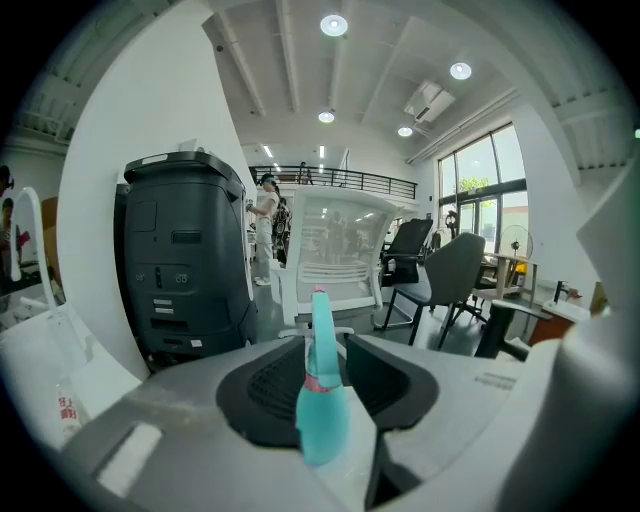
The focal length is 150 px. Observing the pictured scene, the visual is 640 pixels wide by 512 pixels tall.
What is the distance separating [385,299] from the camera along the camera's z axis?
5.690 ft

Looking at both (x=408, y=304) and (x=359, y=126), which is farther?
(x=359, y=126)

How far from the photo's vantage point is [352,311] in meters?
0.629

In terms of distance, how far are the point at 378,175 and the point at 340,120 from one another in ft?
8.043

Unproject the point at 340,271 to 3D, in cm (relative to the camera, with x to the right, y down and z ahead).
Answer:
(7.3, 5.3, 64.8)

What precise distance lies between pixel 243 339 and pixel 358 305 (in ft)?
1.907

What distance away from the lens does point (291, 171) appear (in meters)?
5.027

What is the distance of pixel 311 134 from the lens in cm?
448.4

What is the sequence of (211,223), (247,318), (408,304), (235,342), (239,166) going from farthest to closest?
(239,166) → (408,304) → (247,318) → (235,342) → (211,223)

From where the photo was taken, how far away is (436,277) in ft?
2.126

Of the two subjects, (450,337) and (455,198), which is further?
(455,198)

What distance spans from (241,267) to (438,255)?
997 mm

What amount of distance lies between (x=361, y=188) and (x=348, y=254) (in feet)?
17.036

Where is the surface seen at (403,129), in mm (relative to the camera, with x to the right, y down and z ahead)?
(2455, -4010, 3474)

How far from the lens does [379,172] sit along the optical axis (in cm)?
491.6

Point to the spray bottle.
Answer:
(321, 415)

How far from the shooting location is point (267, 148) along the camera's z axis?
15.878 feet

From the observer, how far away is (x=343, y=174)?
4976 millimetres
